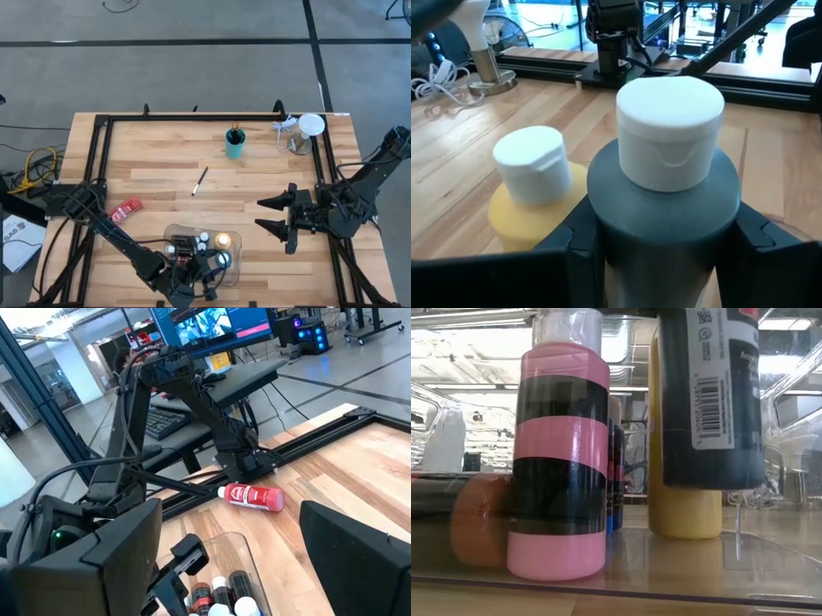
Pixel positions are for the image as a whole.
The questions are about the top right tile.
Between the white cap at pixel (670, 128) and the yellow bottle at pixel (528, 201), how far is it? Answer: About 76 mm
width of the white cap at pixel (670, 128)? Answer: About 24 mm
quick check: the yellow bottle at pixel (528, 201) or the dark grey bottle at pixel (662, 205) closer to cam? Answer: The dark grey bottle
